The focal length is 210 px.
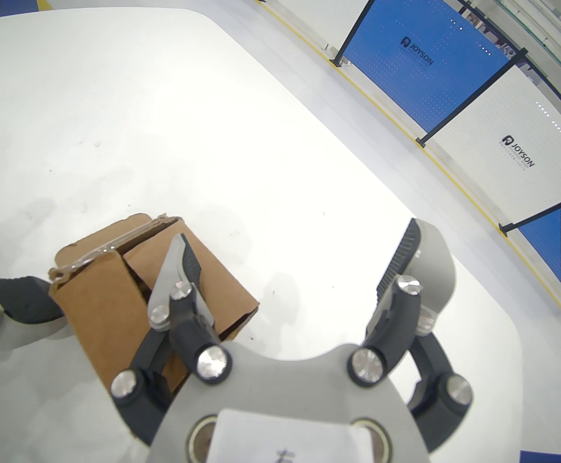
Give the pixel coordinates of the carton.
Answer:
(101,297)

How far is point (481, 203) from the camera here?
255.9cm

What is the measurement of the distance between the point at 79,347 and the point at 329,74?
9.733ft

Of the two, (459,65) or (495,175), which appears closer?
(459,65)

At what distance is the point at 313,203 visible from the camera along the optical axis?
31.5 cm

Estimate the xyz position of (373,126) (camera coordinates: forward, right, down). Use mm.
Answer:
(2261, 886, -998)

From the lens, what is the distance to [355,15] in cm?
229.8

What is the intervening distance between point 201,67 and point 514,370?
78.1 centimetres

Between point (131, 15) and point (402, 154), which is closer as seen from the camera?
point (131, 15)

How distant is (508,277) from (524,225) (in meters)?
0.807

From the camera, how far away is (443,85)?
7.245 feet

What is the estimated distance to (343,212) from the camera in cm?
33.7

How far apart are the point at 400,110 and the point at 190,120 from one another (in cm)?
299.9

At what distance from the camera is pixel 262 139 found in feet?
1.088

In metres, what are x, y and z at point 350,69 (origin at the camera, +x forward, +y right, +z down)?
(2.645, 0.750, -1.907)

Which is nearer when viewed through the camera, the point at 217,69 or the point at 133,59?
the point at 133,59

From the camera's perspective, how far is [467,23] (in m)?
1.801

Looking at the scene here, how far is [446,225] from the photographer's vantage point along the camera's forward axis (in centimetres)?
194.5
